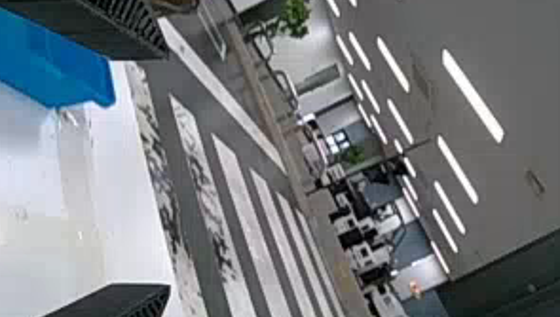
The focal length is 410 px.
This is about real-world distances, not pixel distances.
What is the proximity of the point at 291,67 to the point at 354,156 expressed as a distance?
2.032m

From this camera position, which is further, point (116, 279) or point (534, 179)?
point (534, 179)

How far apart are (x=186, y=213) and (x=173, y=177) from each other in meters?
0.263

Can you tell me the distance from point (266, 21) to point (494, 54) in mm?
4807

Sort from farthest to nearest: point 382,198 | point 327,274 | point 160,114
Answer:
1. point 382,198
2. point 327,274
3. point 160,114

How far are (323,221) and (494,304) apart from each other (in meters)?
6.114

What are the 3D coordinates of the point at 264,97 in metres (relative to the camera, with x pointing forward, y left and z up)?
(7.756, 0.258, 1.127)

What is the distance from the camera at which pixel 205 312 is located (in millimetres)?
2328

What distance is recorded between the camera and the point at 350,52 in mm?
7343

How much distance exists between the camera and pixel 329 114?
25.818 feet

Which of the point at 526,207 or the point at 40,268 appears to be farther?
the point at 526,207

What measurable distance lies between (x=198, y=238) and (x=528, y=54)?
2.833 meters

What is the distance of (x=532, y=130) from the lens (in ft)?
11.638

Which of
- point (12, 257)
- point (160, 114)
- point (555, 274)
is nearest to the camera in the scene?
point (12, 257)

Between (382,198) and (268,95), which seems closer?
(268,95)

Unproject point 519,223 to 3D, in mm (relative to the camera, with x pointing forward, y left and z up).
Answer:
(4941, -3040, -819)

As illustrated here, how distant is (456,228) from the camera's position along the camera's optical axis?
26.296ft

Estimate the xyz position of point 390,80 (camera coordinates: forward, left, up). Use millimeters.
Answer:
(7115, -1941, 1366)

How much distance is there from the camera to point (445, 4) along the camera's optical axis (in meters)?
4.163

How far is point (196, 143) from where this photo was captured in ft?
11.661

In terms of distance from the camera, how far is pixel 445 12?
4240 millimetres

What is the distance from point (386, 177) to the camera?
711.8 cm

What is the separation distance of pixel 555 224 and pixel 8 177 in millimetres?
4696
